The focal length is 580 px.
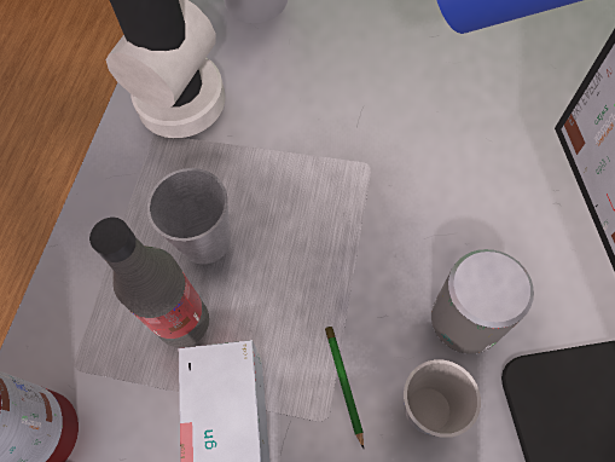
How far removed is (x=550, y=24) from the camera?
2.577 feet

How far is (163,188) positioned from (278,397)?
24.8 centimetres

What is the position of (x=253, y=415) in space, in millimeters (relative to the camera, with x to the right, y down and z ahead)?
(-49, 163, 511)

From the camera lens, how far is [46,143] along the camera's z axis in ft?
5.47

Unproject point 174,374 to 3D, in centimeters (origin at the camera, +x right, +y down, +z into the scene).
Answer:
(-14.2, 15.2, 61.0)

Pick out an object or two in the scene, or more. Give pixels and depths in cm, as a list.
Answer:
- can [481,300]: 52.0 cm
- cup [192,214]: 66.6 cm
- pencil [344,385]: 59.1 cm

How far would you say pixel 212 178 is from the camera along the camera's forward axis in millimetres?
601

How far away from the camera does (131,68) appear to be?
63.4cm

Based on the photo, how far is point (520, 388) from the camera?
584 mm

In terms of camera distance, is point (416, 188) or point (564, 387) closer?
point (564, 387)

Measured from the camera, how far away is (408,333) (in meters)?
0.62

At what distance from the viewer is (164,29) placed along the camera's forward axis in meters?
0.60

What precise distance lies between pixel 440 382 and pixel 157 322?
0.28 metres

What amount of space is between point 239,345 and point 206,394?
5.3 cm

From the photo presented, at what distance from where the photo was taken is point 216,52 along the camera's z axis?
2.597 ft

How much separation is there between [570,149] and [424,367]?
23.9cm
